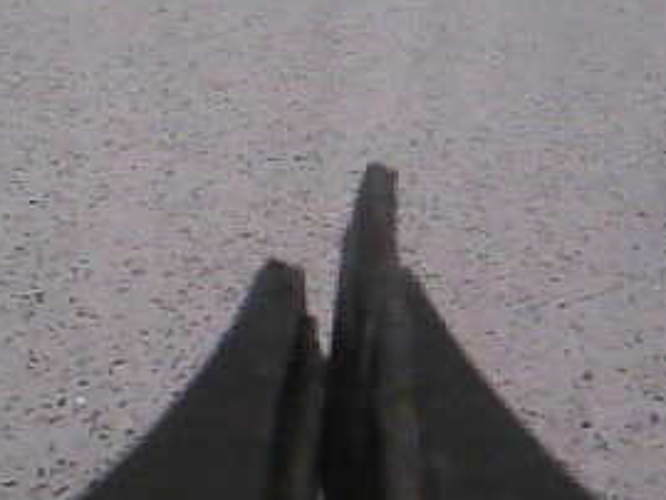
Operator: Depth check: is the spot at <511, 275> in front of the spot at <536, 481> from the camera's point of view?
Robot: no
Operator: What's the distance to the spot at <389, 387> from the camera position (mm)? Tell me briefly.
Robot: Maybe 95 mm.
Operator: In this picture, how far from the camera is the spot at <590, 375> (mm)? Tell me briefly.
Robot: Roughly 303 mm from the viewpoint.
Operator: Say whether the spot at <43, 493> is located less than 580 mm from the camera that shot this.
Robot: yes
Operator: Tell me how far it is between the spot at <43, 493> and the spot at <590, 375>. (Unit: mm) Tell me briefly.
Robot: 131 mm or so.
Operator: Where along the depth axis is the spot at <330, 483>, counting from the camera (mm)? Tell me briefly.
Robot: Around 113 mm.
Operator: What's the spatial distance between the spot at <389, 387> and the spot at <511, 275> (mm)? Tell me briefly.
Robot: Just about 254 mm.
